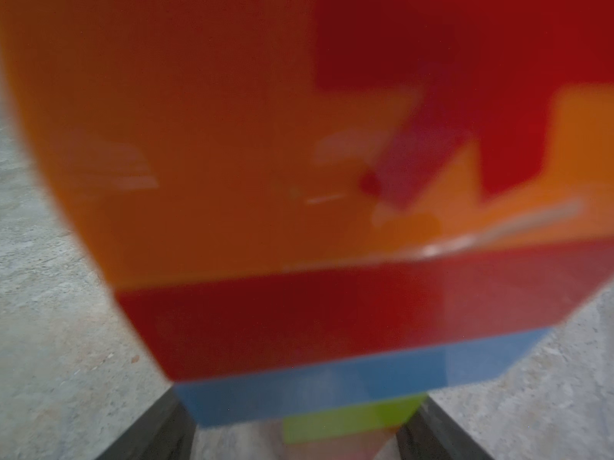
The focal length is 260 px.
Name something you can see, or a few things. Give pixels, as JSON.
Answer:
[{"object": "red asterisk", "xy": [497, 79]}]

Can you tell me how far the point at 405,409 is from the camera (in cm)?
6.8

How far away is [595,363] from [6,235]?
1.055ft

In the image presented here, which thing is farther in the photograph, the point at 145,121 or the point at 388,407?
the point at 388,407

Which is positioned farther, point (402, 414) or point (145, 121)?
point (402, 414)

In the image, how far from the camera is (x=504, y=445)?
8.7 centimetres

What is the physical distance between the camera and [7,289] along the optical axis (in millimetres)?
128

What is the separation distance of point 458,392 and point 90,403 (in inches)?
5.52

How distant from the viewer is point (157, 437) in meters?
0.06

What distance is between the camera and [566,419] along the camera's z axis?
9.4 cm

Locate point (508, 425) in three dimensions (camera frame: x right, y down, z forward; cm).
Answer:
(7.2, 6.5, 9.1)

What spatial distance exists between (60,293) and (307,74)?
0.17 m

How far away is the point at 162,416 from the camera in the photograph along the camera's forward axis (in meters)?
0.07

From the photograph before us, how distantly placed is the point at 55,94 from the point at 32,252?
17.9 centimetres

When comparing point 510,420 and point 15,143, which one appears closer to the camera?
point 510,420

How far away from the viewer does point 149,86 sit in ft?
0.11

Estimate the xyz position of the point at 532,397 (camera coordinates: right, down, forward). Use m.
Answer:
(0.086, 0.060, 0.099)

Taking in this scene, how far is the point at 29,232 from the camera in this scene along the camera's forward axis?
16.0 cm
